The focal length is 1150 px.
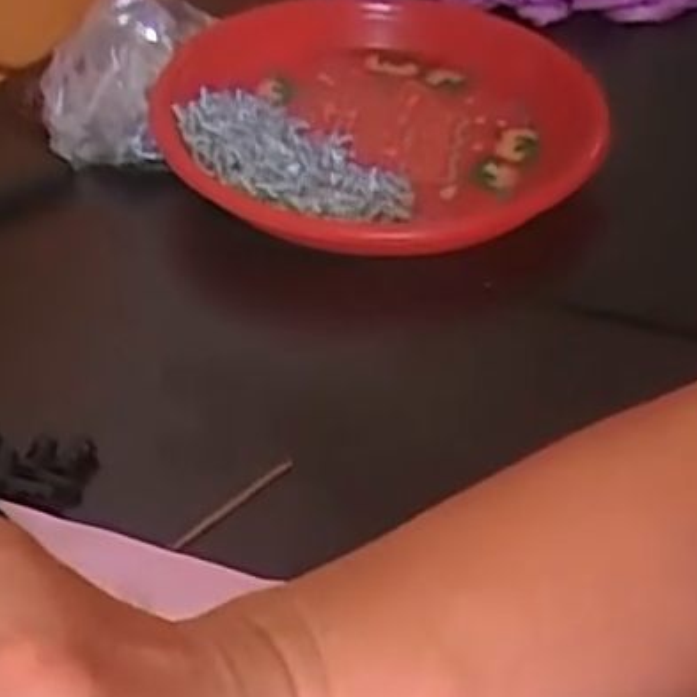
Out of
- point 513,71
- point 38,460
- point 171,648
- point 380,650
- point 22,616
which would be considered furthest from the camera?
point 513,71

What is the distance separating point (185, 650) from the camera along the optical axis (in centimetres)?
25.7

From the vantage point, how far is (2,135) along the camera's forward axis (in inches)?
26.00

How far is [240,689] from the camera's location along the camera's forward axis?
0.26 metres

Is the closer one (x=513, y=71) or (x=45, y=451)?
(x=45, y=451)

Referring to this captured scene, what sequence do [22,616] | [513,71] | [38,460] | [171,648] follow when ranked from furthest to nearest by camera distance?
[513,71] → [38,460] → [171,648] → [22,616]

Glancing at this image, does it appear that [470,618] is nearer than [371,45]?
Yes

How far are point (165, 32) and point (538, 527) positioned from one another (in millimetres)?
415

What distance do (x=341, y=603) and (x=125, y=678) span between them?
74 millimetres

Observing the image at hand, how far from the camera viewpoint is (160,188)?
57.7 cm

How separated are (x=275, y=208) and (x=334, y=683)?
298 millimetres

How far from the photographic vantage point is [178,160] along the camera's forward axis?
22.31 inches

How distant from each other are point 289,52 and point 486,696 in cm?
45.8

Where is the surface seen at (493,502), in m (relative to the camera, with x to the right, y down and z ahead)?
(0.040, 0.043, 0.320)

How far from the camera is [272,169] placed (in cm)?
57.5

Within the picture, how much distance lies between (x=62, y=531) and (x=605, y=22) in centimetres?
55.7

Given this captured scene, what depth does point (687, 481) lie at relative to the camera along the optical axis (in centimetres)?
31.1

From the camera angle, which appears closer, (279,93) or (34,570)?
(34,570)

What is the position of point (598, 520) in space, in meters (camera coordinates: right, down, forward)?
(0.067, 0.046, 0.307)

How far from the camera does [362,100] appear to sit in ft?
2.13

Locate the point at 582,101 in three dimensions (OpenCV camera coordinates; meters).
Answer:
(0.126, -0.133, 0.612)

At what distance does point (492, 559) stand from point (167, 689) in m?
0.10

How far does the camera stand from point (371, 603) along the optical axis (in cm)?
29.1
